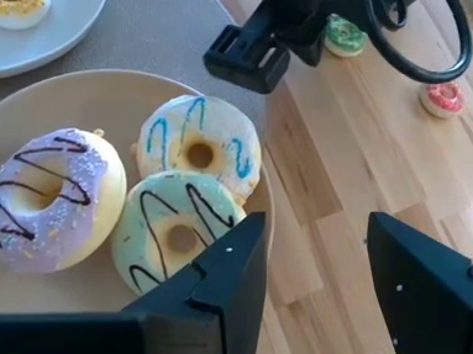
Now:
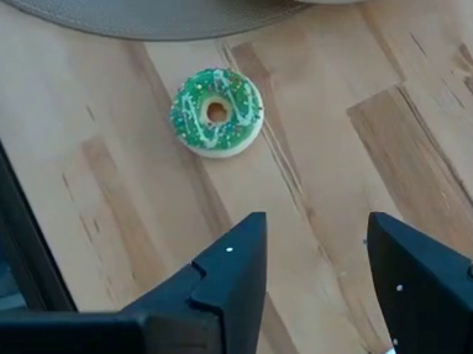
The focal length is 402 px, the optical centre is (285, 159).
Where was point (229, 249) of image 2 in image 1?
on the gripper
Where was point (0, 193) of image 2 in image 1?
out of view
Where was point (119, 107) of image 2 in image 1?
out of view
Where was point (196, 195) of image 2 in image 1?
out of view
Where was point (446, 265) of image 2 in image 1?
on the gripper
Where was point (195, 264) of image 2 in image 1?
on the gripper
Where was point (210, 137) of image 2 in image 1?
out of view
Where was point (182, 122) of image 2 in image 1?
out of view
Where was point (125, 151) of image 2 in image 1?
out of view
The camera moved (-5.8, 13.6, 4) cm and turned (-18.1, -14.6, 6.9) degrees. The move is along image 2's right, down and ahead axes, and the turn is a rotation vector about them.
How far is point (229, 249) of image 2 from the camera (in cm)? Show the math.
In image 1: it moves with the camera, so can't triangulate
Depth ~ 8.0 cm
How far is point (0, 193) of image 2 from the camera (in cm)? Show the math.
In image 1: out of view, so can't triangulate
Depth ~ 21.8 cm
